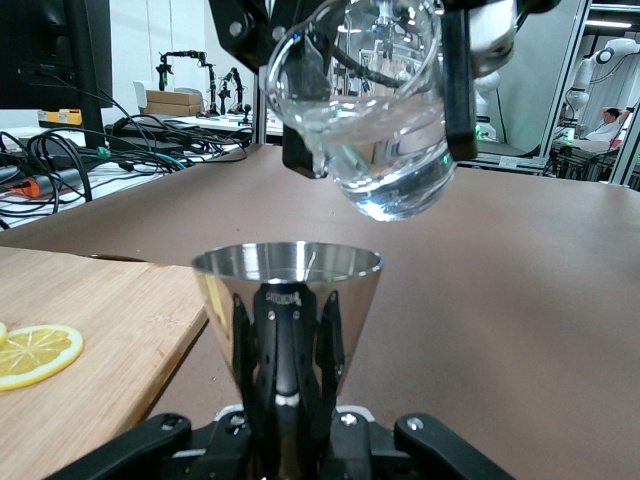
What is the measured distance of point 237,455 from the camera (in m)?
0.10

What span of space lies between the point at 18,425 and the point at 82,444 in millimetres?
36

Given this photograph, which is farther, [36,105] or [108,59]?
[108,59]

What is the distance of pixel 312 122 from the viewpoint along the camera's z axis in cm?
17.4

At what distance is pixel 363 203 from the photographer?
0.20m

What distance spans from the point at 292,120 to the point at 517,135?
2363 millimetres

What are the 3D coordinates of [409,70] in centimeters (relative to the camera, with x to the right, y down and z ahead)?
(3.5, -7.1, 15.9)

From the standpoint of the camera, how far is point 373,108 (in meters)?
0.17

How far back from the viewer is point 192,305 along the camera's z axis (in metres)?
0.31

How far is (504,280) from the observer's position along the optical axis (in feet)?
1.47

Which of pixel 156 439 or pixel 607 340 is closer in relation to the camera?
pixel 156 439

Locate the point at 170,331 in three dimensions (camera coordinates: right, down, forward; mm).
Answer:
(-108, 62, 273)

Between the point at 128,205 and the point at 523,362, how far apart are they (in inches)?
21.94

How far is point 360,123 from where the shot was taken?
0.17m

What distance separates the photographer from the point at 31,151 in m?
0.61

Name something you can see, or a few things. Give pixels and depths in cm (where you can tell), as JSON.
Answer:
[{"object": "glass beaker", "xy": [370, 110]}, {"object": "small cone-shaped metal cup", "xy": [287, 285], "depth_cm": 8.4}]

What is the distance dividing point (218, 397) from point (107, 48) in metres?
1.09

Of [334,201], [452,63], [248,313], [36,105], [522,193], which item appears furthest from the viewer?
[522,193]
